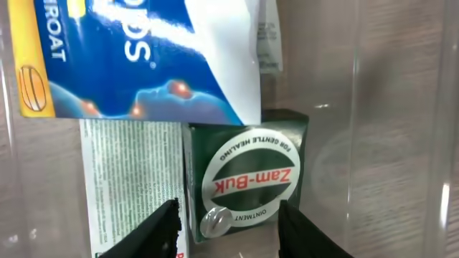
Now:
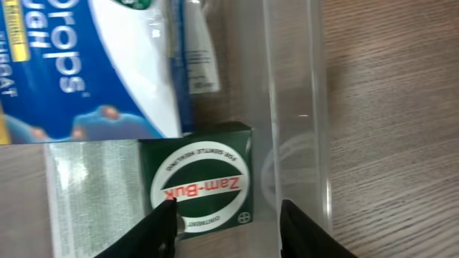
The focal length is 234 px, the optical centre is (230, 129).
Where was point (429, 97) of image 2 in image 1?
out of view
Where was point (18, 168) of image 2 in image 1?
[46, 147]
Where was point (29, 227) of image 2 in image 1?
[58, 212]
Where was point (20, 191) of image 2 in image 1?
[49, 173]
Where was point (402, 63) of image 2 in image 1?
out of view
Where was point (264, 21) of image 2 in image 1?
out of view
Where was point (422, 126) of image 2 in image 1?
out of view
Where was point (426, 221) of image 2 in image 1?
out of view
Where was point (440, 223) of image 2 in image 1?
out of view
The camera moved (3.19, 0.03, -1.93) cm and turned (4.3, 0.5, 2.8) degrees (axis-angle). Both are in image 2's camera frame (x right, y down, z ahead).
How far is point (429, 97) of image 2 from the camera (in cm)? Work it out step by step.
In image 1: out of view, so can't triangulate
Depth by eye ≈ 19.8 cm
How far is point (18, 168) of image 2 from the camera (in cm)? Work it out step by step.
In image 1: (46, 147)
Lens distortion: small
Corrected for the turn = (46, 147) rotated by (-4.3, -0.5, -2.8) degrees = (42, 174)
Shift in x = 42 - 18 = 24 px
Pixels from centre = 42 - 230 = -188 px
Depth = (focal length * move right - pixels from centre * move ahead) / shift = (234 * 3.19 - (-188) * (-1.93)) / 24 = (746.46 - 362.84) / 24 = 383.62 / 24 = 16.0 cm
